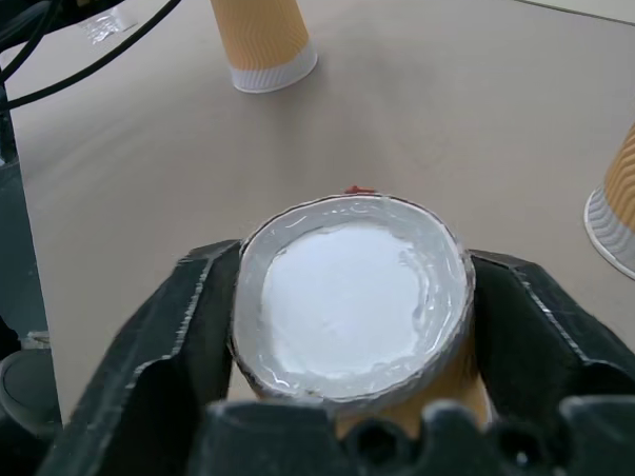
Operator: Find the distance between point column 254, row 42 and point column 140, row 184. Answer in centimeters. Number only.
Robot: 12.8
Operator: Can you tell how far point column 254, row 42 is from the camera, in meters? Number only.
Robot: 0.296
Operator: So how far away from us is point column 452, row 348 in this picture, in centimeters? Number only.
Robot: 7.3
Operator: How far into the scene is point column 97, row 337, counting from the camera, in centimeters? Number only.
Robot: 20.1
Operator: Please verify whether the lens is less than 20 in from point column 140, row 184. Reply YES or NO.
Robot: YES
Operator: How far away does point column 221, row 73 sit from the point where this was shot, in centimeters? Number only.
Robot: 35.5
